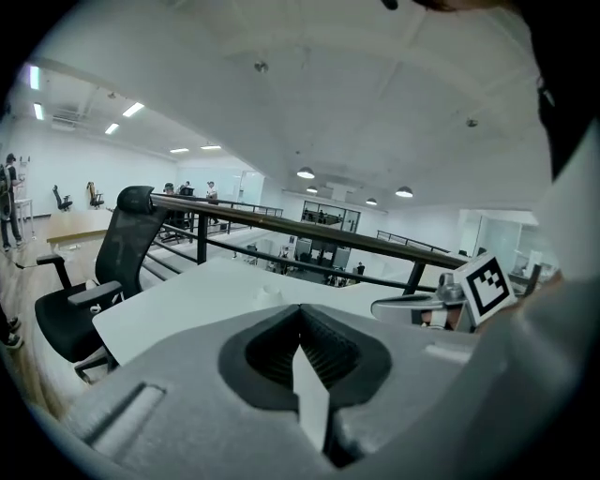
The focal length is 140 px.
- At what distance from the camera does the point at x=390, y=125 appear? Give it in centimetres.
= 235
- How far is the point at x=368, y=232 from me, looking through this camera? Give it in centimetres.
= 695
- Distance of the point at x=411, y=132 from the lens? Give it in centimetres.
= 230
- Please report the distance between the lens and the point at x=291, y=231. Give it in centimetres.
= 73
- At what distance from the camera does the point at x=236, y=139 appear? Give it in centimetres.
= 255
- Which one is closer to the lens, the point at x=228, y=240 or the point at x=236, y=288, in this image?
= point at x=236, y=288
